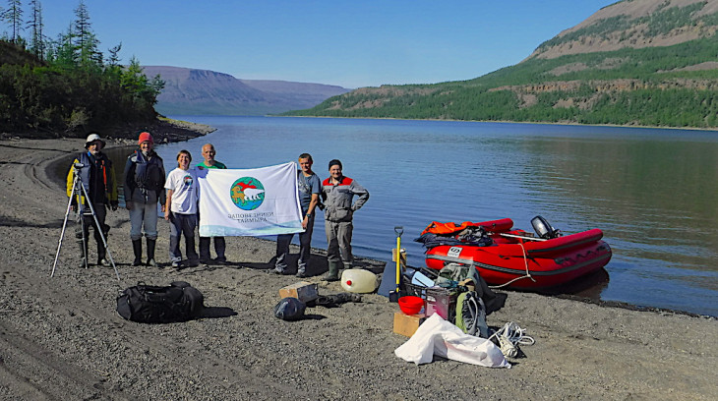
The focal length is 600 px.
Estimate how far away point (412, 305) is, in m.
7.47
